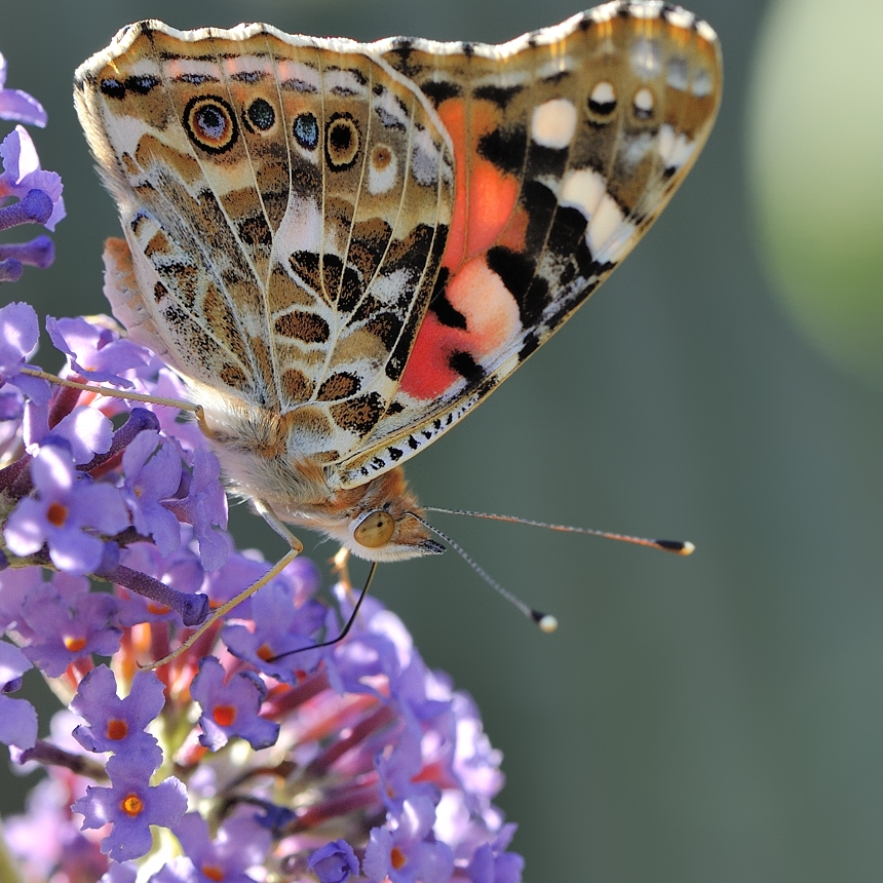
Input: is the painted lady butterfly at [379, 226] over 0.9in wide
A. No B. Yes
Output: B
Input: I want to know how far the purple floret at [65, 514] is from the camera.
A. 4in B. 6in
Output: A
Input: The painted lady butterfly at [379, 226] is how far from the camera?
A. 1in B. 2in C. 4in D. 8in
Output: C
